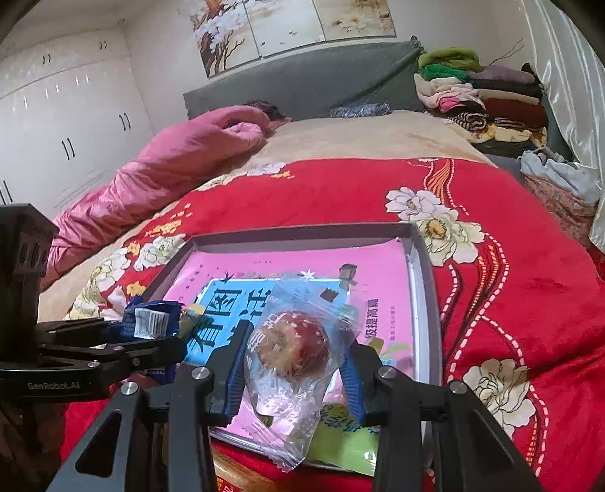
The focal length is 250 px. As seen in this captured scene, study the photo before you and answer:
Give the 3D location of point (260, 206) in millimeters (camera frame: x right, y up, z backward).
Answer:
(-77, 73, -442)

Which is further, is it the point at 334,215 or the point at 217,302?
the point at 334,215

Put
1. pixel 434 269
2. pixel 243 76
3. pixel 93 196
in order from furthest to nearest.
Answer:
pixel 243 76
pixel 93 196
pixel 434 269

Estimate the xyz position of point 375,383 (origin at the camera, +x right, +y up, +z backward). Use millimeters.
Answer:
(25, -47, -72)

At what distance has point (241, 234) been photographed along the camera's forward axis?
0.316 m

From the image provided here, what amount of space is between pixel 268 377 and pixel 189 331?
0.581 feet

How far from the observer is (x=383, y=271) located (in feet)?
0.755

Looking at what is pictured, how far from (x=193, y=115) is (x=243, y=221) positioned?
2.231 meters

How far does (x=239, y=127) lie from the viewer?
1075 millimetres

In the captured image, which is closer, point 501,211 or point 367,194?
point 501,211

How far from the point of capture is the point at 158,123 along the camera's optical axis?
7.265 ft

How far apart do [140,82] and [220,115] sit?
2212mm

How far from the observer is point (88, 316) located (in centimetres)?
29.0

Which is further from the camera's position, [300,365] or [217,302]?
[217,302]

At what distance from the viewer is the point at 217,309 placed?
9.65 inches

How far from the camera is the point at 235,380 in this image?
0.076 m

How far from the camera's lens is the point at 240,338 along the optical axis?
0.097 m

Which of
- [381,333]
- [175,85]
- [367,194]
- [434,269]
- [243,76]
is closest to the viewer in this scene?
[381,333]

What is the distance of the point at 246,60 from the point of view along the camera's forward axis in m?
1.765

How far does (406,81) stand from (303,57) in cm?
83.5

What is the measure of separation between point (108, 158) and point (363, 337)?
2761 mm

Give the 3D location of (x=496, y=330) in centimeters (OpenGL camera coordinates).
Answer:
(14.4, -5.9, -13.1)

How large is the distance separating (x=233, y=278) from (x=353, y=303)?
147mm
